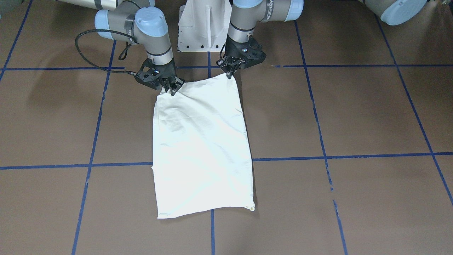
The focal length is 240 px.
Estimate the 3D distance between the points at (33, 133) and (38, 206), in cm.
25.8
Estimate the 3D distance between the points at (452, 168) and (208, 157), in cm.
85.5
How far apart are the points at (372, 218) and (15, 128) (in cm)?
123.2
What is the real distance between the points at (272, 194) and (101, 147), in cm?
60.0
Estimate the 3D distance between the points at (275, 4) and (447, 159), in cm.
83.1
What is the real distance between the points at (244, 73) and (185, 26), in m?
0.33
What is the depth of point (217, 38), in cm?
103.7
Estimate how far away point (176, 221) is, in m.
0.75
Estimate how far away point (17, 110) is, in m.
0.88
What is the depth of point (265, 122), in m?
0.91
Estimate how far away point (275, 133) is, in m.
0.89
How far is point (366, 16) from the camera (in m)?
1.17
